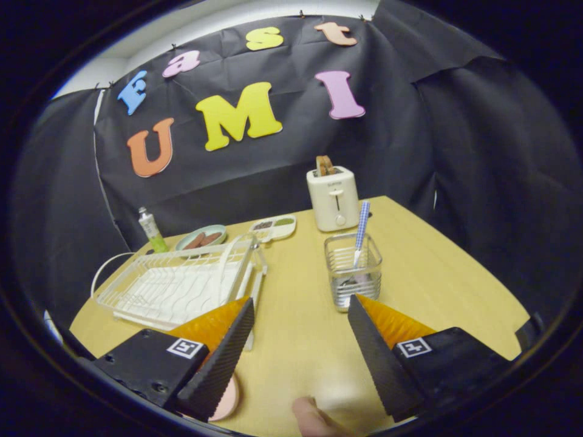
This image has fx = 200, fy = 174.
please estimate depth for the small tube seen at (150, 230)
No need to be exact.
Roughly 23 inches.
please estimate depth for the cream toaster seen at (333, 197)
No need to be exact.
Roughly 19 inches.
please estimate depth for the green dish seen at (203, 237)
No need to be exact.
Roughly 26 inches.
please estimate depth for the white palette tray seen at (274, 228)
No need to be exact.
Roughly 25 inches.
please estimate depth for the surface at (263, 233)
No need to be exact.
Roughly 24 inches.
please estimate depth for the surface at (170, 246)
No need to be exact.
Roughly 28 inches.
